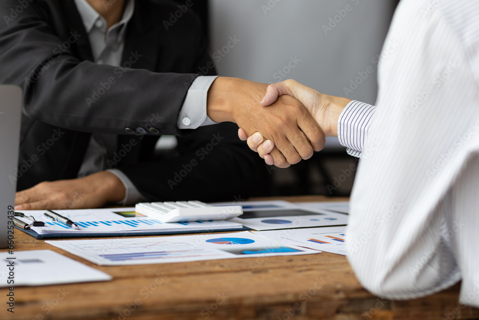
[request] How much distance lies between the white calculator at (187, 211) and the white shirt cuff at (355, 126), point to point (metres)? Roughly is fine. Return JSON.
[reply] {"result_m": 0.29}
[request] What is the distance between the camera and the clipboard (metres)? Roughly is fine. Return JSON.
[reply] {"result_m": 0.86}
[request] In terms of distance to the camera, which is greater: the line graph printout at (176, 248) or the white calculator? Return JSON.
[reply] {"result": "white calculator"}
